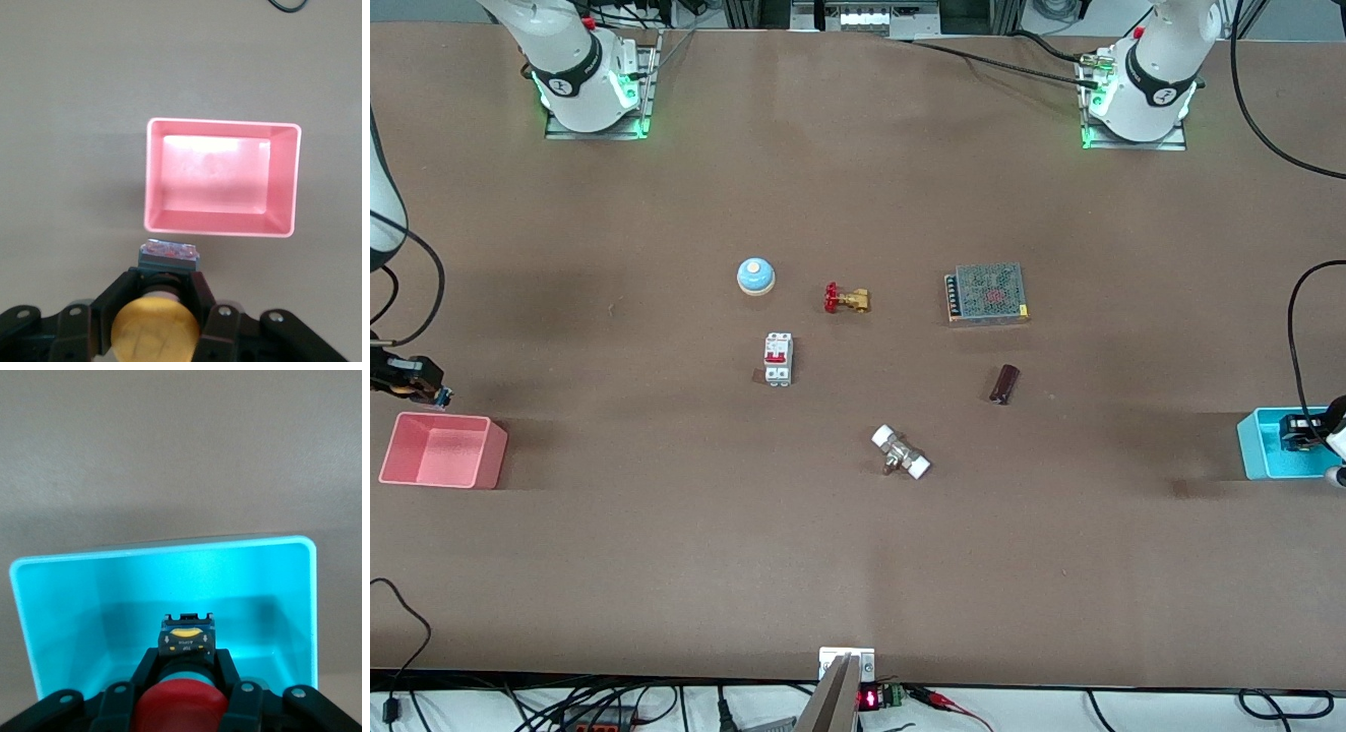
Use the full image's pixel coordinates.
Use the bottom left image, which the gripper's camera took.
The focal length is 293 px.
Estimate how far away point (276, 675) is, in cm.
19.8
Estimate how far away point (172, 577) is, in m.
0.21
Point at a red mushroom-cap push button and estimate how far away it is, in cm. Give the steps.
Position in the image: (179, 705)
Endpoints: (136, 704), (227, 704)
Span in the image = 227 − 136 = 91 px
Real span ≈ 3.2 cm
Distance from the camera = focal length × real span ÷ span in the image = 293 × 3.2 ÷ 91 = 10.3 cm
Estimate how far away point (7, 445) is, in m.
0.19
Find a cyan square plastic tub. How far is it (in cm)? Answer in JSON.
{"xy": [62, 611], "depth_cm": 16.9}
